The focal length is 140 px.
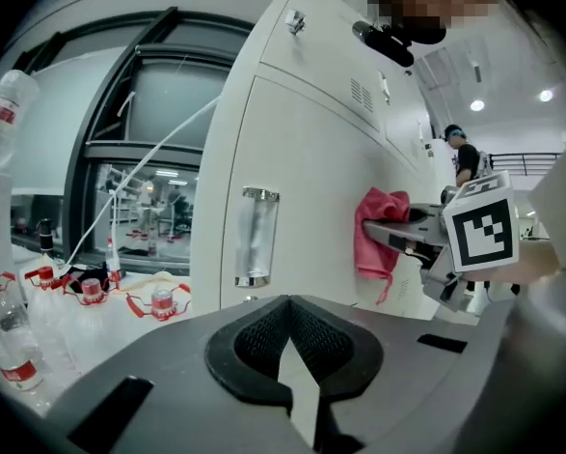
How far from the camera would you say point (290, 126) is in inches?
6.18

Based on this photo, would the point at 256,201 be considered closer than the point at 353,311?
No

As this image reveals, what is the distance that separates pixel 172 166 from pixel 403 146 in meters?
1.029

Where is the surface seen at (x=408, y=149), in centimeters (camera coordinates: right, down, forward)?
(36.5, -22.6, 31.5)

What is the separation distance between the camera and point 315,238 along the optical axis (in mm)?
187

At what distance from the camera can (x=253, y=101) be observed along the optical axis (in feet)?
0.440

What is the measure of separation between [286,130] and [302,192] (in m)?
0.078

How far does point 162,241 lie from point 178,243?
0.124 meters

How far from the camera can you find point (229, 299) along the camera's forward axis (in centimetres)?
14.5

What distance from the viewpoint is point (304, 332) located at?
8.4 centimetres

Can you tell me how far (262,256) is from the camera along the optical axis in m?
0.158

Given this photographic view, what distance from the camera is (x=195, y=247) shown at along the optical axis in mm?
128

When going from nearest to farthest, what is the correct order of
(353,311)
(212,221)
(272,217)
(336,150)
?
1. (353,311)
2. (212,221)
3. (272,217)
4. (336,150)

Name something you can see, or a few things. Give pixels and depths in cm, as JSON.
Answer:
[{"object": "metal handle", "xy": [257, 236], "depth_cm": 15.4}, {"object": "pale locker door", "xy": [310, 161], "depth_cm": 17.4}]

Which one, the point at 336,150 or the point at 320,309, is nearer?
the point at 320,309

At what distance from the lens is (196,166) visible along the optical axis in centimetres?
70.8

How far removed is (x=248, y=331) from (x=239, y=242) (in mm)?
94

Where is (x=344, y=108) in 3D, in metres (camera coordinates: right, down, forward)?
(0.103, -0.199, 0.194)
